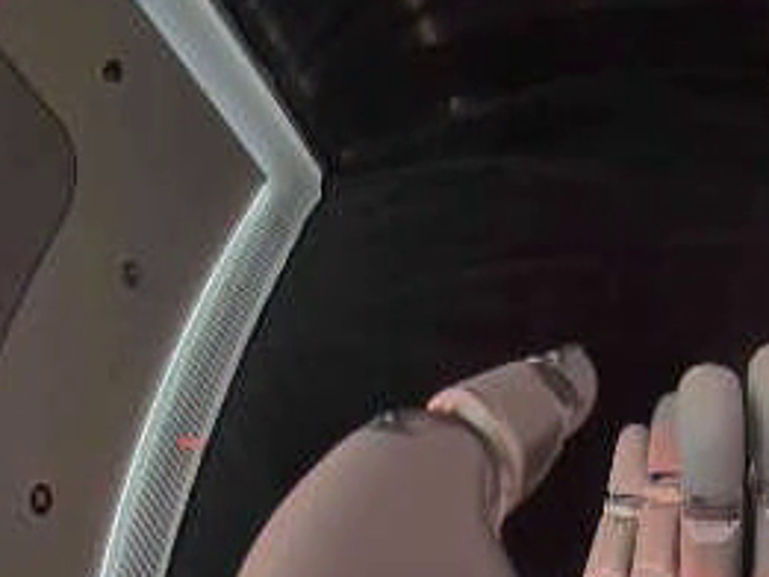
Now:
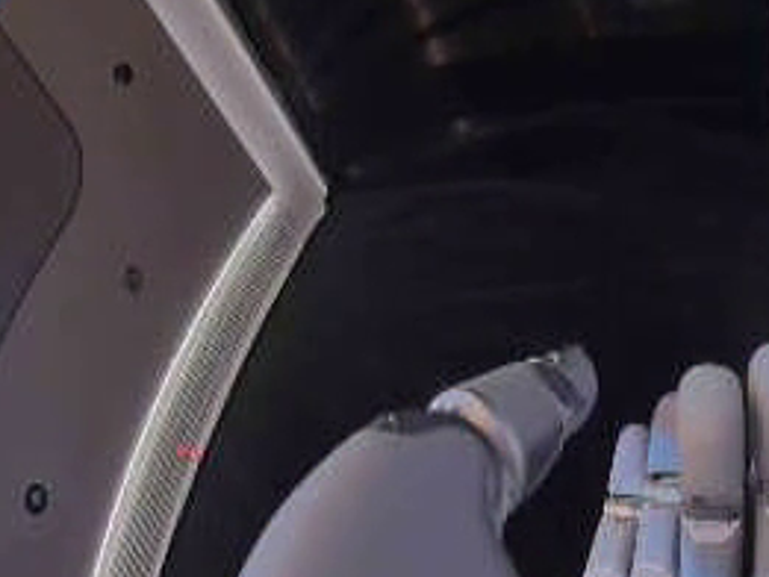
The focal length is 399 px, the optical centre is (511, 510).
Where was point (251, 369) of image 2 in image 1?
[251, 358]
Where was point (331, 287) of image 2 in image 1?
[329, 272]
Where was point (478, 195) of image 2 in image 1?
[475, 174]
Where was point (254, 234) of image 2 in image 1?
[250, 222]
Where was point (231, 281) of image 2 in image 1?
[228, 272]
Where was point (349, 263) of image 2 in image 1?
[346, 247]
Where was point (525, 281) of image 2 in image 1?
[525, 256]
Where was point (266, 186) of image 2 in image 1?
[261, 175]
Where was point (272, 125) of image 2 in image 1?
[264, 114]
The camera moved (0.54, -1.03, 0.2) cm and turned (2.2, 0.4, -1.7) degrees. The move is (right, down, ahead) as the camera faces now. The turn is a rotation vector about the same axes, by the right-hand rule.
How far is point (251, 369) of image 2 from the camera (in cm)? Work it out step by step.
Same point in image 1: (251, 358)
Lens distortion: too large to triangulate
Estimated depth ≈ 120.7 cm
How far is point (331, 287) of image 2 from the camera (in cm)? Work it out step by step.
Same point in image 1: (329, 272)
Lens distortion: too large to triangulate
Estimated depth ≈ 117.7 cm
